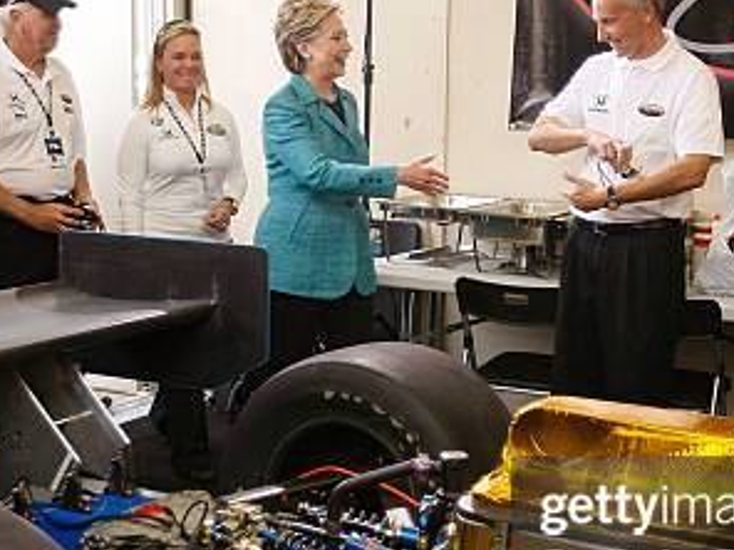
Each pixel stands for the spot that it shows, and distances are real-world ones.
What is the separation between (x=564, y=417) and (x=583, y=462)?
0.17 meters

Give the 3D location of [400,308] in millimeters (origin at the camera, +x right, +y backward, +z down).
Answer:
(150, -6674, 151)

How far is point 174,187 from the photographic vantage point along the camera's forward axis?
5673 mm

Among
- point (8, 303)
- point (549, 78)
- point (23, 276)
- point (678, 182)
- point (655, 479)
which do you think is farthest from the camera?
point (549, 78)

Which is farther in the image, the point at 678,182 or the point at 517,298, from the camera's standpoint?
the point at 517,298

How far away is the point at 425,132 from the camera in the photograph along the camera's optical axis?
714cm

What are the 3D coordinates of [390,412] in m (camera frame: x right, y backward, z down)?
(0.05, -3.13, 0.29)

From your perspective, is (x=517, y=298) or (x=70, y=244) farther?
(x=517, y=298)

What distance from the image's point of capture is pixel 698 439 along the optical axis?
2.44 metres

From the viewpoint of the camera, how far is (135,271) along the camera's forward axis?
11.0ft

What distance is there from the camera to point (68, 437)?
3197 mm

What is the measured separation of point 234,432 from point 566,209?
3107mm

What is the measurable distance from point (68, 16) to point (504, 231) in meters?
2.64

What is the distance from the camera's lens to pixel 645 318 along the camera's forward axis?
457cm

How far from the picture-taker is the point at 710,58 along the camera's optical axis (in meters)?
6.41

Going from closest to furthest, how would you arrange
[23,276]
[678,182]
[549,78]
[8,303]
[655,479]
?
[655,479] < [8,303] < [678,182] < [23,276] < [549,78]

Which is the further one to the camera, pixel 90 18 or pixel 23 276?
pixel 90 18

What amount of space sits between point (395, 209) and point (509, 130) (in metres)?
0.87

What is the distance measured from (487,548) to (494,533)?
3 centimetres

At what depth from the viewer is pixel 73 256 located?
345cm

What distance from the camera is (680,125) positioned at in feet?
14.8

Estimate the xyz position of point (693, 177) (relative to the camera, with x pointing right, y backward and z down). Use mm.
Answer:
(970, -4453, -290)

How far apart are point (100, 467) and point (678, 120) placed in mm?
2164
